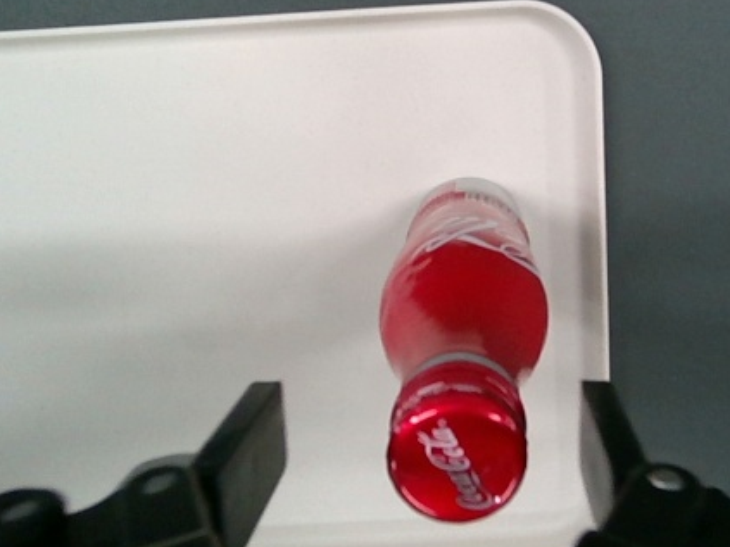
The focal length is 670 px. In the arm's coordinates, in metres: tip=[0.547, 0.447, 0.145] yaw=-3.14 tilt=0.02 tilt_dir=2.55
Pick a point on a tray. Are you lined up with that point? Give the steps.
Tray: pixel (166, 211)
Spot straight below the gripper: (423, 407)
Error right in the picture ≈ -0.129 m
Error up in the picture ≈ 0.018 m
Picture right, in the arm's axes = (cos(yaw), sin(yaw)) = (cos(-3.14), sin(-3.14)) = (-1.000, -0.002)
Picture up, in the arm's axes = (-sin(yaw), cos(yaw)) = (0.002, -1.000)
Move = error right · picture right + error up · picture up = -0.129 · (-1.000, -0.002) + 0.018 · (0.002, -1.000) = (0.129, -0.018) m
New position = tip + move = (0.547, 0.447) + (0.129, -0.018) = (0.676, 0.429) m
Length of the move = √(0.129² + (-0.018)²) = 0.130 m
Lined up (within 0.02 m)? 0.130 ≥ 0.02, so no
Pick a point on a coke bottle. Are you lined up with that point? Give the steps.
Coke bottle: pixel (461, 323)
Spot straight below the gripper: (423, 407)
Error right in the picture ≈ 0.009 m
Error up in the picture ≈ 0.014 m
Picture right, in the arm's axes = (cos(yaw), sin(yaw)) = (cos(-3.14), sin(-3.14)) = (-1.000, -0.002)
Picture up, in the arm's axes = (-sin(yaw), cos(yaw)) = (0.002, -1.000)
Move = error right · picture right + error up · picture up = 0.009 · (-1.000, -0.002) + 0.014 · (0.002, -1.000) = (-0.009, -0.014) m
New position = tip + move = (0.547, 0.447) + (-0.009, -0.014) = (0.538, 0.433) m
Length of the move = √((-0.009)² + (-0.014)²) = 0.017 m
Lined up (within 0.02 m)? 0.017 < 0.02, so yes
